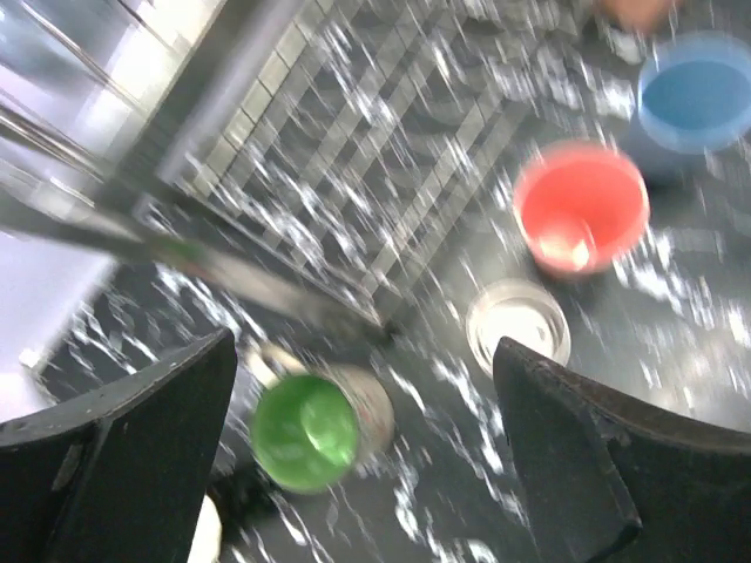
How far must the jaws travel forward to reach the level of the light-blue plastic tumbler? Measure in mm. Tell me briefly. About 268 mm, forward only.
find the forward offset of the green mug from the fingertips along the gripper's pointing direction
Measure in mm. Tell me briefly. 120 mm from the fingertips.
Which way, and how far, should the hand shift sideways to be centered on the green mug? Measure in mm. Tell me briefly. That's 47 mm to the left.
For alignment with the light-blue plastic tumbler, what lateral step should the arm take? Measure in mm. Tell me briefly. Around 267 mm to the right.
